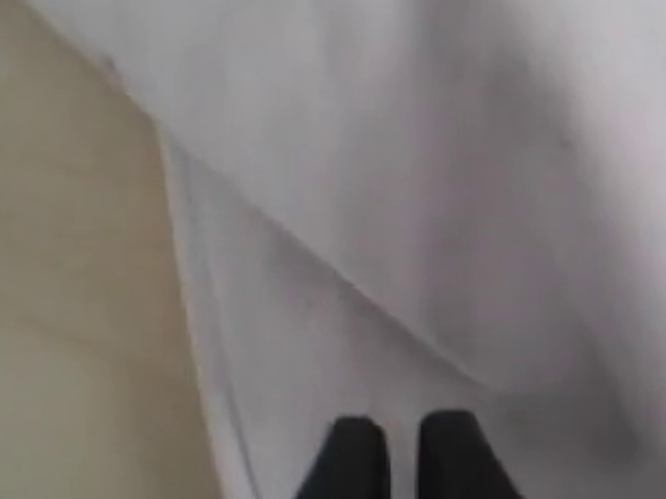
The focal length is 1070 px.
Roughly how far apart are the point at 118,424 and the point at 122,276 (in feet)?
0.072

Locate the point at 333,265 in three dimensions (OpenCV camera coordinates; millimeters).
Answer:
(0, 2, 144)

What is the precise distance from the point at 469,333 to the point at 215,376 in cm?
3.9

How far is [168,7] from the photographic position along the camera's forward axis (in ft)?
0.460

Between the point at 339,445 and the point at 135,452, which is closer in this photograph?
the point at 339,445

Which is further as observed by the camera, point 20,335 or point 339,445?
point 20,335

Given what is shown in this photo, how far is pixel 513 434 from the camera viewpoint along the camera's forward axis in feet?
0.453

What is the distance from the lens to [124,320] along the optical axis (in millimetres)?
163

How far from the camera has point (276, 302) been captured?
5.88 inches

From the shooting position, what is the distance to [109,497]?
0.165 metres

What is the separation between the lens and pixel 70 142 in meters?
0.165

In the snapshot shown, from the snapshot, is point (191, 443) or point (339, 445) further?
point (191, 443)

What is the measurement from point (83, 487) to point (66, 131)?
5.4 centimetres

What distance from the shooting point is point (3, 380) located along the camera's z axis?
6.67 inches

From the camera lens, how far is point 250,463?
15.2cm

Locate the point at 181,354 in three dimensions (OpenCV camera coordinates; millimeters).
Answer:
(-22, 15, 161)

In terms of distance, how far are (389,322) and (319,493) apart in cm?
4.7

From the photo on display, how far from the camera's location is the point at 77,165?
0.165 meters

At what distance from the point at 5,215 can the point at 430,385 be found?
73mm

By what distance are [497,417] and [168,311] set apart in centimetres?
5.3

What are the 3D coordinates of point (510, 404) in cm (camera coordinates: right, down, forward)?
(2.3, 2.0, 13.8)
